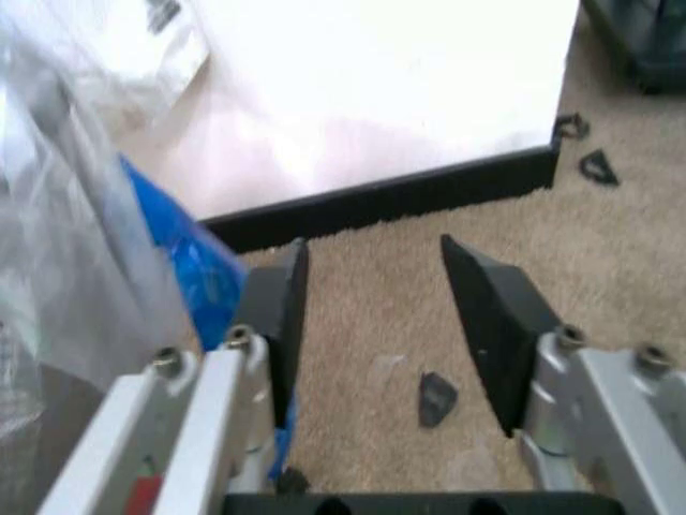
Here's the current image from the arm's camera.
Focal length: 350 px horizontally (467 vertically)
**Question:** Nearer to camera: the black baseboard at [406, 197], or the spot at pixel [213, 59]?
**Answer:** the spot at pixel [213, 59]

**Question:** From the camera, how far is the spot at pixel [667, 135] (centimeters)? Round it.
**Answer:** 51 cm

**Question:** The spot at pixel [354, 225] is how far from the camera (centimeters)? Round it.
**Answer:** 47 cm

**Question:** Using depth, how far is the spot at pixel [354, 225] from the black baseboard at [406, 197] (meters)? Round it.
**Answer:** 0.07 m

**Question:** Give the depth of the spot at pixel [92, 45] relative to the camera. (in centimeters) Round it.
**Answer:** 25 cm

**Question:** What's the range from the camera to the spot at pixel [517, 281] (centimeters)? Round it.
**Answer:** 11 cm

